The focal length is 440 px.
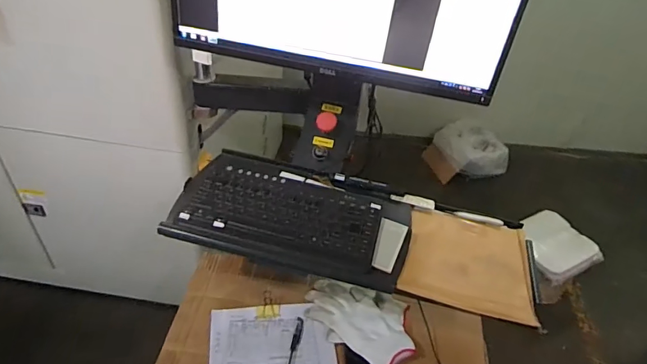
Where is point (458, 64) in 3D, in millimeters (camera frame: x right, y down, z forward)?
(217, -186, 701)

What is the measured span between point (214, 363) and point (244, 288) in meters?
0.15

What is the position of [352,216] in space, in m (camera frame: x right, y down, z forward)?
(0.049, 0.057, 0.718)

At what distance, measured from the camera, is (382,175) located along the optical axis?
7.541 ft

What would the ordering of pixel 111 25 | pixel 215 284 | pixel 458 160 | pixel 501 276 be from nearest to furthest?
pixel 501 276 < pixel 215 284 < pixel 111 25 < pixel 458 160

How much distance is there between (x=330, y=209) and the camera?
72.7cm

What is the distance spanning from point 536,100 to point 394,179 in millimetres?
795

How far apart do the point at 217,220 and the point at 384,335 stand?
34.5cm

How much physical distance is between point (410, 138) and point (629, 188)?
44.53 inches

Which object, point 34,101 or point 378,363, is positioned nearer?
point 378,363

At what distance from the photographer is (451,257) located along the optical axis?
69.9 cm

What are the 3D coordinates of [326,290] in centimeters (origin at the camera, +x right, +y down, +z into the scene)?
(0.7, 20.4, 81.8)

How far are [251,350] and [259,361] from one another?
0.080ft

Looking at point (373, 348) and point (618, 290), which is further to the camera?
point (618, 290)

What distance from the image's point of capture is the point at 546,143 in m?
2.20

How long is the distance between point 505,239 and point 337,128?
0.38 meters

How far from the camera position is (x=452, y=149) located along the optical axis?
2.09 metres

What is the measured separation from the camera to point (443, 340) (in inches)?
30.10

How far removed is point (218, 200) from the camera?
0.71 meters

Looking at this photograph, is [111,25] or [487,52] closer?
[487,52]

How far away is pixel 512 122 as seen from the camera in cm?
220.9

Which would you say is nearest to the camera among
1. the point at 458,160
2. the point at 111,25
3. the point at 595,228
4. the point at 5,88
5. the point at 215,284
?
the point at 215,284

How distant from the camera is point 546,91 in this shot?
214.5cm
